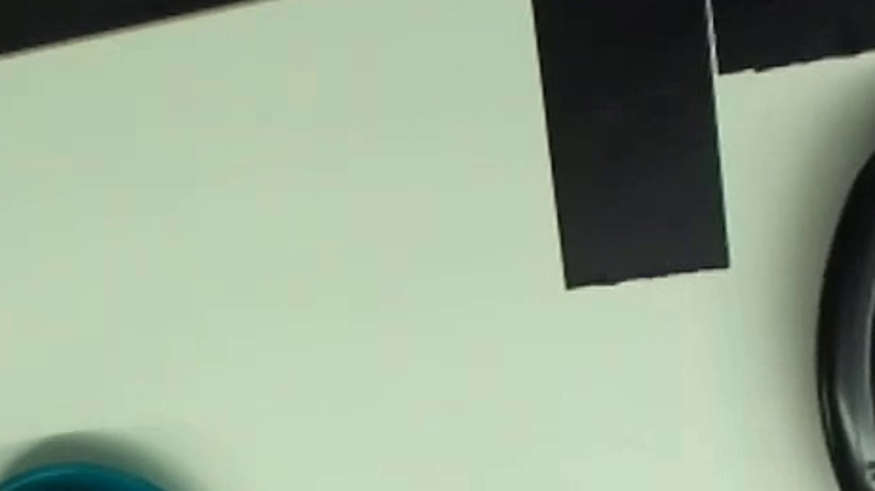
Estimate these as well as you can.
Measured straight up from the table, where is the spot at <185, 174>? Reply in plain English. Measured up from the table, the spot at <185, 174> is at 0.000 m.
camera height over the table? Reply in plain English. The lens's height over the table is 0.446 m.
